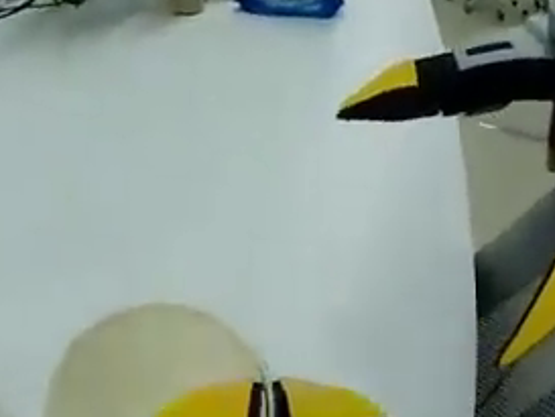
In this photo, of point (425, 35) and point (72, 279), the one closer to the camera is point (72, 279).
Point (15, 222) has a depth from the camera of 31.5 cm.
From the lens, point (175, 35) is about 59.8 cm away.
Out of point (381, 86) and point (316, 356), closest to the camera is point (381, 86).
From the lens, point (413, 373) is about 24.3 cm away.
